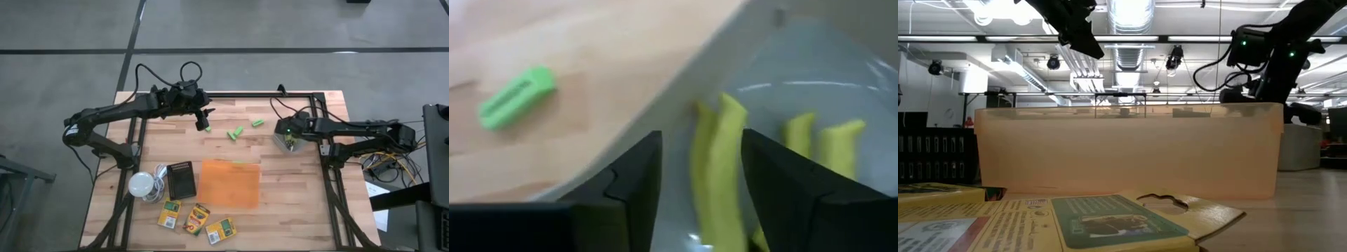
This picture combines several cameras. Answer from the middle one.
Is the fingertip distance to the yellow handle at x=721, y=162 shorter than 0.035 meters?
Yes.
